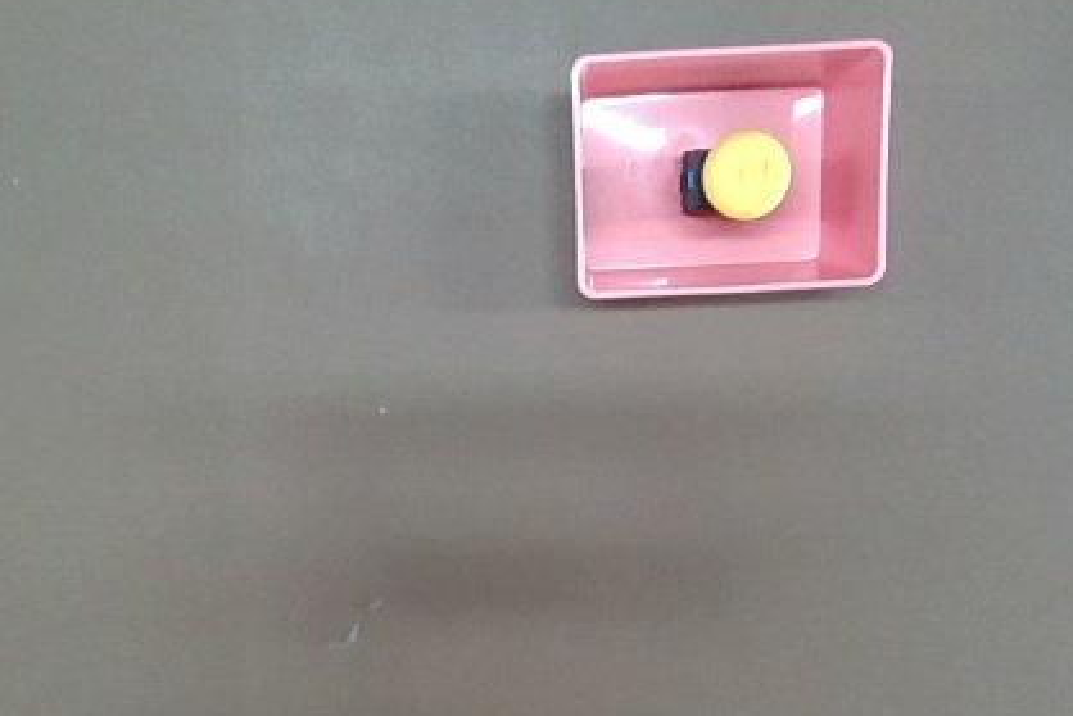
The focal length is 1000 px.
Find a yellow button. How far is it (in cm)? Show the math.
Position in the image: (748, 168)
Endpoints: (745, 132), (745, 219)
Size in pixels = 219 − 132 = 87 px
Actual size ≈ 3.8 cm
Distance = focal length × actual size / size in pixels = 1000 × 3.8 / 87 = 43.7 cm
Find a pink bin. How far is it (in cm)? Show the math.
Position in the image: (645, 109)
Endpoints: (576, 177), (886, 163)
Size in pixels = √((886 − 576)² + (177 − 163)²) = 310 px
Actual size ≈ 15.2 cm
Distance = focal length × actual size / size in pixels = 1000 × 15.2 / 310 = 49.0 cm
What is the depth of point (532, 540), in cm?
57.0
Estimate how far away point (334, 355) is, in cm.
54.8
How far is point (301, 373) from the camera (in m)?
0.55
